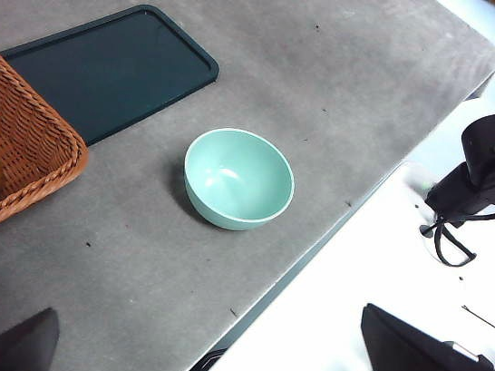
Along where the gripper points, the separation between its tips and the bowl at pixel (237, 176) is 36 cm.
The off-center distance of the wicker basket at pixel (40, 150) from the gripper centerline is 17 cm to the left.
I need to move sideways to line up with the bowl at pixel (237, 176), and the move is 3 cm to the right.
